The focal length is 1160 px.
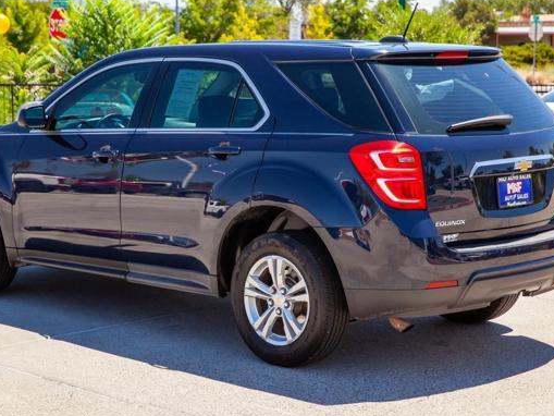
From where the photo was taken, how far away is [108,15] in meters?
23.2

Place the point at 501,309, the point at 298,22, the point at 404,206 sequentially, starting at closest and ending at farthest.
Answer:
the point at 404,206, the point at 501,309, the point at 298,22

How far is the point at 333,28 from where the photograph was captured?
2668 inches

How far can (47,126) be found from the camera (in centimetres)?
782

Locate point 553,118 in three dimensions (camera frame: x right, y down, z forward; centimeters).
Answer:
(163, -53, 686)

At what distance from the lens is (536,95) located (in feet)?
22.5

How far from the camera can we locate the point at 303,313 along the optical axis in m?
6.41

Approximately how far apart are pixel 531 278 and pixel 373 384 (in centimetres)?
105

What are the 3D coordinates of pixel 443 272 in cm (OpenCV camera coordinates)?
(86, 33, 595)

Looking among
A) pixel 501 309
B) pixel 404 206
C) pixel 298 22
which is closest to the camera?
pixel 404 206

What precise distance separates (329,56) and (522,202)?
4.38ft

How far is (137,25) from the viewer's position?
23.4 m

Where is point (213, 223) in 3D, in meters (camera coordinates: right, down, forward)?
(-0.36, 0.09, 6.67)

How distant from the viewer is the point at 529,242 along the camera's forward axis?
632cm

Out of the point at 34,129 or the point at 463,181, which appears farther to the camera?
the point at 34,129

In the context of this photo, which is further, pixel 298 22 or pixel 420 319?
pixel 298 22

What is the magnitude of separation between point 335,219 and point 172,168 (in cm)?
129

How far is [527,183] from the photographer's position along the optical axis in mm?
6395

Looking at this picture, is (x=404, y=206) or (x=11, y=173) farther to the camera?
(x=11, y=173)

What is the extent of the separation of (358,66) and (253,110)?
0.74 meters

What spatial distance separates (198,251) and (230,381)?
0.95 metres

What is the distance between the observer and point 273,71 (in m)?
6.64

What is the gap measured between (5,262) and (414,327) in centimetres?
291
